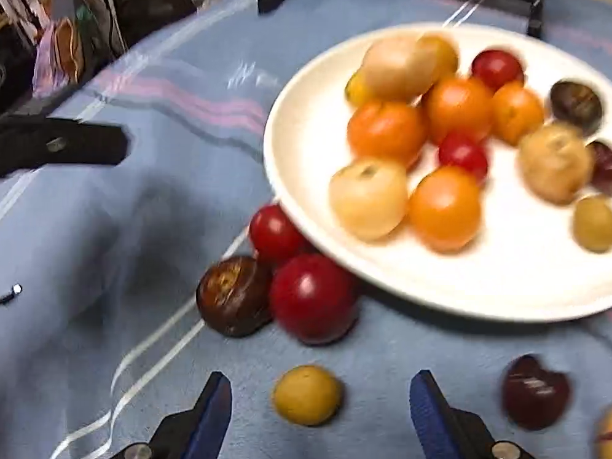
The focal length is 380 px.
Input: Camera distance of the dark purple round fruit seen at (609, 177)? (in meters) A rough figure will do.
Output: Close to 0.16m.
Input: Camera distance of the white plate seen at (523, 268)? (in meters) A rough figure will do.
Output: Close to 0.17m.
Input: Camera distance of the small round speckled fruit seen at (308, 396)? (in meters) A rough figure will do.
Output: Close to 0.14m.
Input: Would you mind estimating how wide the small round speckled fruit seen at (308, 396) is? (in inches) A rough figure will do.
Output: Approximately 1in.
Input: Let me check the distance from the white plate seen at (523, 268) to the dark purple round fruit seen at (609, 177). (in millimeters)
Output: 83mm
